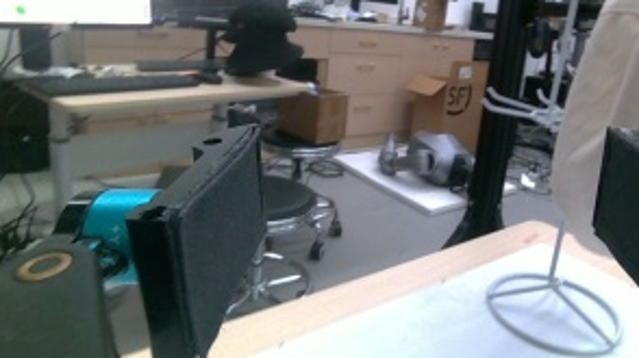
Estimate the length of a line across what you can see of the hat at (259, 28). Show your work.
Actual size ≈ 22.4 cm
Endpoints: (255, 3), (266, 69)
Size in the image = √((266 − 255)² + (69 − 3)²) = 67 px
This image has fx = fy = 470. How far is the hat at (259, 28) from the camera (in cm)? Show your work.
Depth = focal length × actual size ÷ size in the image = 470 × 22.4 ÷ 67 = 157.1 cm
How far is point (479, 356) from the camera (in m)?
0.419
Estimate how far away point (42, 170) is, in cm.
229.6
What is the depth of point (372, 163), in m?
2.875
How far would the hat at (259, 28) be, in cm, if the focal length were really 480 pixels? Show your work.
Depth = focal length × actual size ÷ size in the image = 480 × 22.4 ÷ 67 = 160.5 cm
